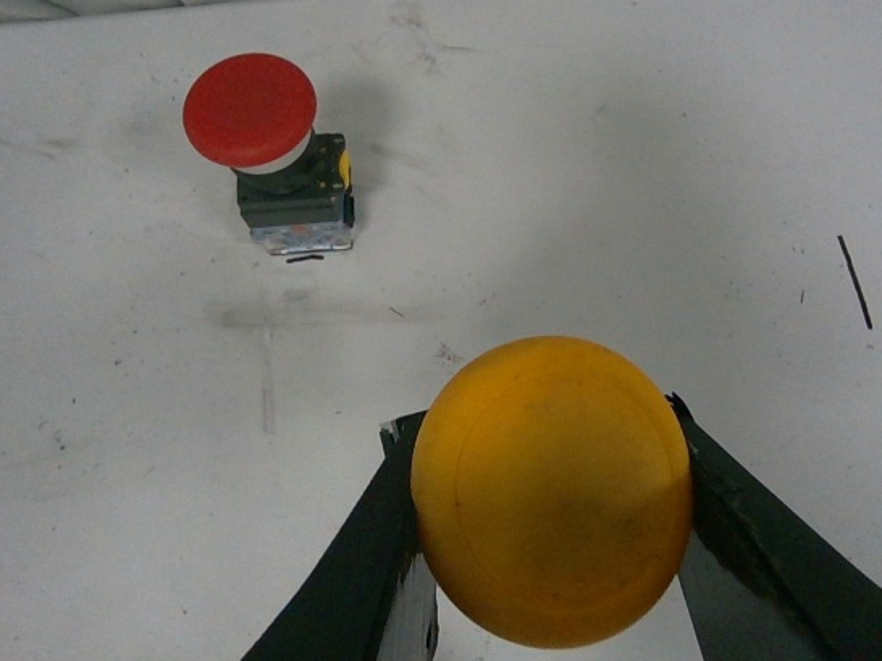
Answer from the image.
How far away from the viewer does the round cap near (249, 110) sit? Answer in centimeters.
18.3 centimeters
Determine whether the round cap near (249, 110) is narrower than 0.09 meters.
Yes
